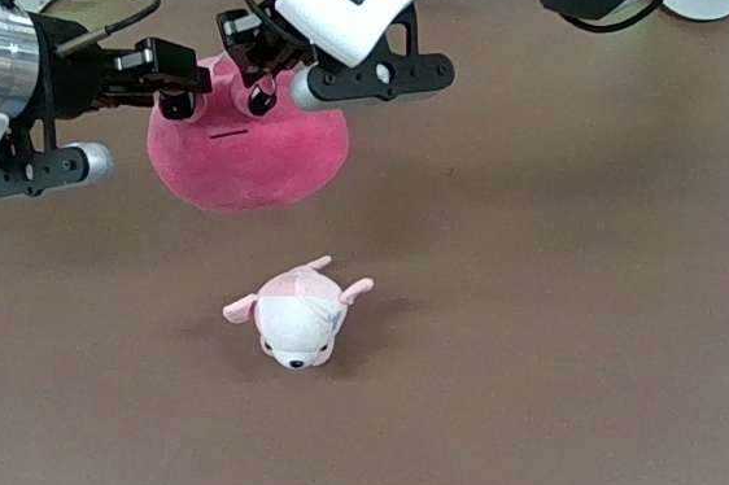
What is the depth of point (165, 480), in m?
1.055
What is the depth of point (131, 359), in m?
1.110
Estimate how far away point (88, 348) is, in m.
1.121
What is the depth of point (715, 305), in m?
1.120
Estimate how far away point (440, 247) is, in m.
1.156
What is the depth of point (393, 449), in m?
1.062
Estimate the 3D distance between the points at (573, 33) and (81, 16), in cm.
74.1
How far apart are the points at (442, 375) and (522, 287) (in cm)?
16.2
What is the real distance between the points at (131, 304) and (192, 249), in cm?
10.9
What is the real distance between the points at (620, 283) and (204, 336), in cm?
55.4
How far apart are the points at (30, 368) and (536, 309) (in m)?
0.662
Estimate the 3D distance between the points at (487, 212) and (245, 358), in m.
0.384
